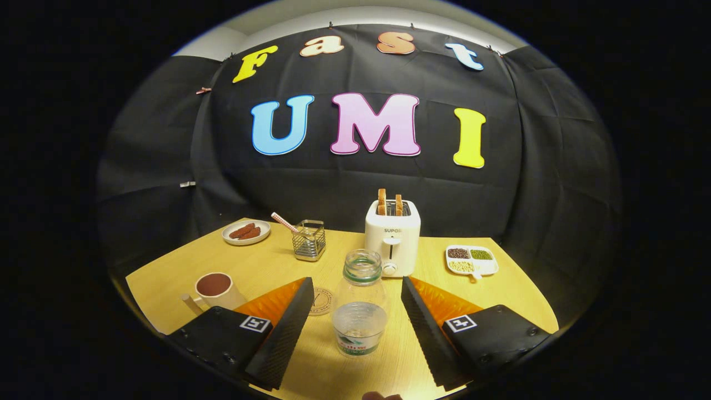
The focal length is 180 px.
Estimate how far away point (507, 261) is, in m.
0.385
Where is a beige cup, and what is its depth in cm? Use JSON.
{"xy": [215, 282], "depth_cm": 22.0}
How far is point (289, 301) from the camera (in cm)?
10.0
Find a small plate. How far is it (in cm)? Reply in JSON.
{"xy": [260, 224], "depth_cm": 68.1}
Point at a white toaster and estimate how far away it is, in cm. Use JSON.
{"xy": [391, 231], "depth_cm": 35.6}
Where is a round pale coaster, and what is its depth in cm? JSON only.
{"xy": [322, 303], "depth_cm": 29.0}
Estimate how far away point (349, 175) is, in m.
0.691
